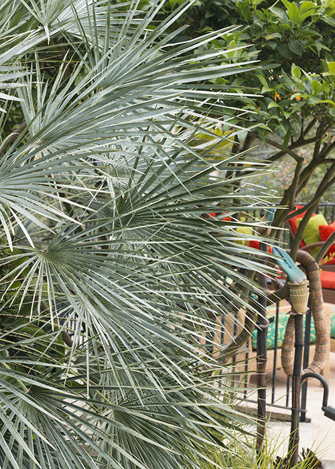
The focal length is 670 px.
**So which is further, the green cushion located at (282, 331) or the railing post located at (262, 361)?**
the green cushion

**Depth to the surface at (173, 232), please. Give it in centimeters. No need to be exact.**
approx. 253cm

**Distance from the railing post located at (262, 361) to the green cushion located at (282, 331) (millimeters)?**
approx. 1860mm

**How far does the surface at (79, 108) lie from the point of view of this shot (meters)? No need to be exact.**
approx. 2.23m

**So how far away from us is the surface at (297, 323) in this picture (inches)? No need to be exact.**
approx. 115in

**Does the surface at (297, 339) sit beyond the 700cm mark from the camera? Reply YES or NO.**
NO

